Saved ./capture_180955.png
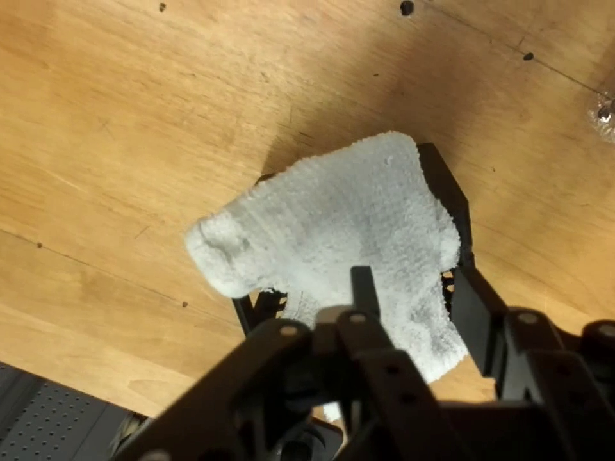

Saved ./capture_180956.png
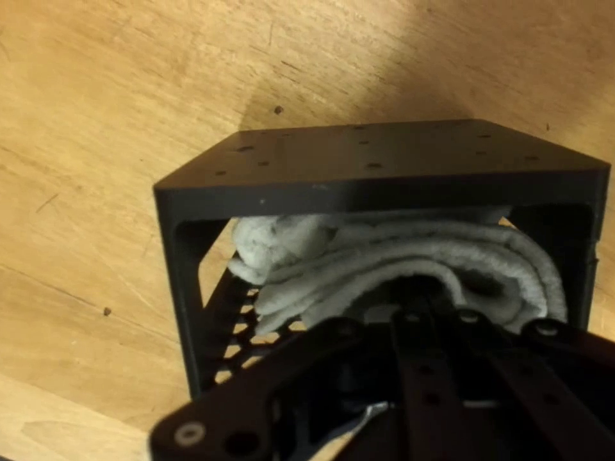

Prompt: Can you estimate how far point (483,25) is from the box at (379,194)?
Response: ~15.8 cm

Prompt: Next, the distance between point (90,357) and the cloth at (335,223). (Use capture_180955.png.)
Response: About 37.4 cm apart.

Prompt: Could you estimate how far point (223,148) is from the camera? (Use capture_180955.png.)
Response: Around 36.9 cm.

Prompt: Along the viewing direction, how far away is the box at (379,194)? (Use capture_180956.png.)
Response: About 13.6 cm.

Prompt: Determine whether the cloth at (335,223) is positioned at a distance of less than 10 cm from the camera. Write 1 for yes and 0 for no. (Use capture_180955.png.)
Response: 0

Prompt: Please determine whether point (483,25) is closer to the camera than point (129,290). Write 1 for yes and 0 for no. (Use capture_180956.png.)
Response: 1

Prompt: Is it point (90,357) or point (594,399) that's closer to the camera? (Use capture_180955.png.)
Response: Closer: point (594,399)

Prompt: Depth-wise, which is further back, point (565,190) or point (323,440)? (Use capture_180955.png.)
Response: That would be point (323,440).

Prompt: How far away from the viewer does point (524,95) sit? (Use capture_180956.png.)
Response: Roughly 25.0 cm from the viewpoint.

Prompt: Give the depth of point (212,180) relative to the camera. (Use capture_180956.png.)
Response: I'd estimate 14.6 cm.

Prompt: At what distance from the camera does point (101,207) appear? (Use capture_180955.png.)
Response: About 40.1 cm.

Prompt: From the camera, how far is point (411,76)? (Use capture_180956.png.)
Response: I'd say 25.0 cm.

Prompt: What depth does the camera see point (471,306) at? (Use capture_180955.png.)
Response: About 14.7 cm from the camera.

